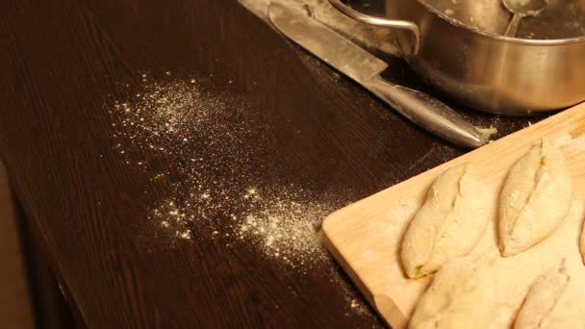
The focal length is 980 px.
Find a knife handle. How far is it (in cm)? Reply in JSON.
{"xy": [426, 113], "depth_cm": 88.5}
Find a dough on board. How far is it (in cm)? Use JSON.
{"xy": [533, 199], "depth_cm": 79.6}
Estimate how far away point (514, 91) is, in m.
0.86
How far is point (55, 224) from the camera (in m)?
0.83
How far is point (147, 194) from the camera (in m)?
0.85
